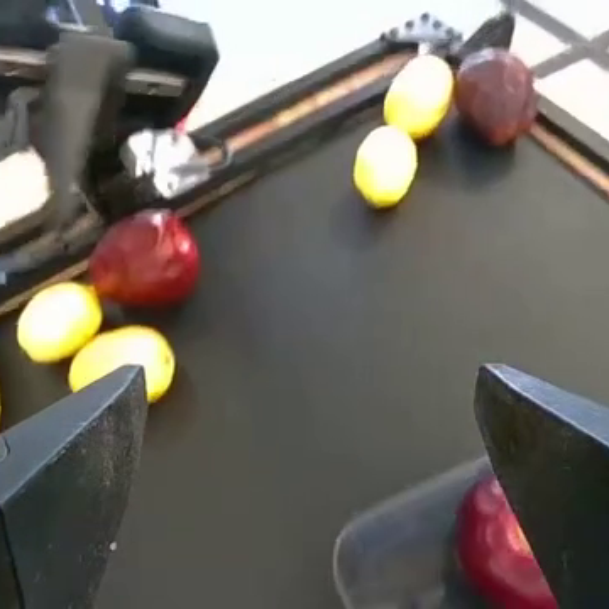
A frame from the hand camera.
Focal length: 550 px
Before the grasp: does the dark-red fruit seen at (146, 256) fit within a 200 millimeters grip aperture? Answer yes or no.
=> Yes.
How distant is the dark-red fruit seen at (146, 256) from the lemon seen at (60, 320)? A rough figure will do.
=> 85 millimeters.
